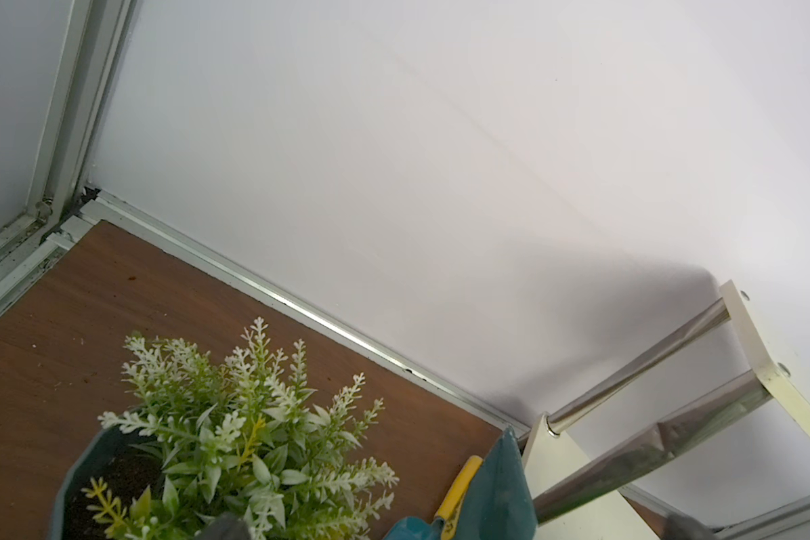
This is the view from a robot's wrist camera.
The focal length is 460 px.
Work out how far left or right the small artificial plant is from the claw.
Something like 9.3cm left.
After going 4cm forward, am I still short of the small artificial plant?
Yes.
